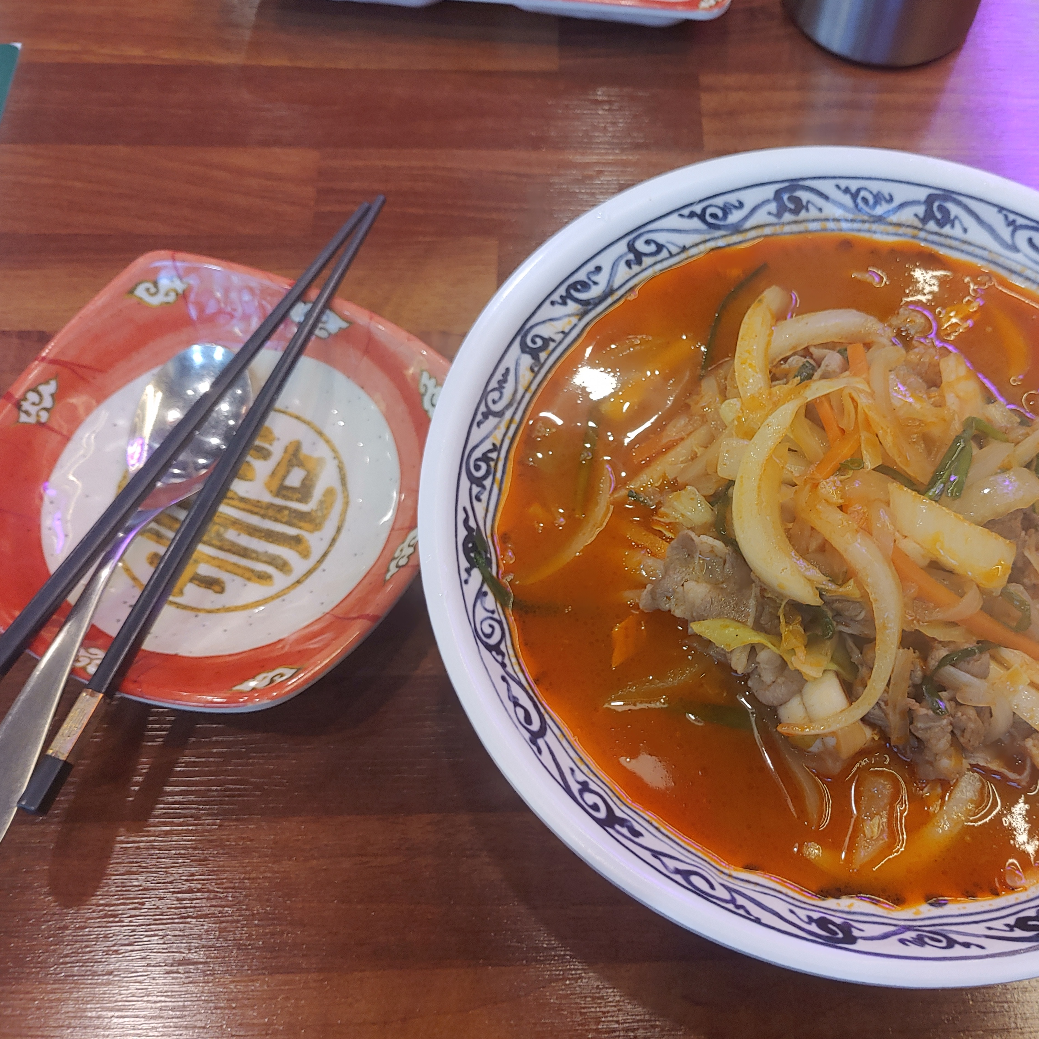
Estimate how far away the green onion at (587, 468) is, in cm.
31.3
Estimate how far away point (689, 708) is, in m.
0.279
